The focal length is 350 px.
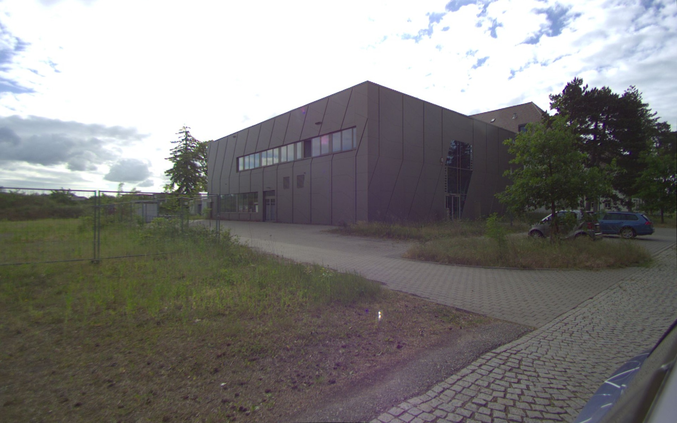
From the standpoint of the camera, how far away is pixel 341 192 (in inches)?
1039

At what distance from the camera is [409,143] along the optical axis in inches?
1076

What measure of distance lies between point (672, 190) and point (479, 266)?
1469 inches

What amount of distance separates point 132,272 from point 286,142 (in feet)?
84.4

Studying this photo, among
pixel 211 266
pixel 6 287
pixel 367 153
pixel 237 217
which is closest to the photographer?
pixel 6 287

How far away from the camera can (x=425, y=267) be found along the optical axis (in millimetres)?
8916

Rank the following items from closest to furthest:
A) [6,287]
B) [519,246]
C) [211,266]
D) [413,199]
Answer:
[6,287] → [211,266] → [519,246] → [413,199]

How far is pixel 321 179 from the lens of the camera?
28.2 metres

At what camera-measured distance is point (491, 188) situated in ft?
119

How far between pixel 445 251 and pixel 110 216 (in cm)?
2661

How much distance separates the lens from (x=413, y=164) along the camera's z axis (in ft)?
90.9

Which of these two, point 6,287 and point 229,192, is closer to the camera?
point 6,287

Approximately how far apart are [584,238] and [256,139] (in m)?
30.1

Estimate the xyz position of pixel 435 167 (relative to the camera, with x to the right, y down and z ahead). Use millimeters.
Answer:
(8616, -3234, 29721)

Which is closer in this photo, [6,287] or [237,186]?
[6,287]

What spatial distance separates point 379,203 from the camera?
25.0m

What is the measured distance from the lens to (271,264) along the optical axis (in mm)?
8331

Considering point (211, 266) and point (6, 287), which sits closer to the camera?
point (6, 287)

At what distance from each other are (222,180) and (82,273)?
3628cm

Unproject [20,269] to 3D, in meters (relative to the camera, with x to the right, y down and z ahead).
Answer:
(-6.99, 1.33, 7.81)

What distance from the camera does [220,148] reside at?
4325 cm

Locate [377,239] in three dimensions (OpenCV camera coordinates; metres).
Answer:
(1.96, 1.39, 15.83)

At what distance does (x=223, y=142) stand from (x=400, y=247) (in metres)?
35.2
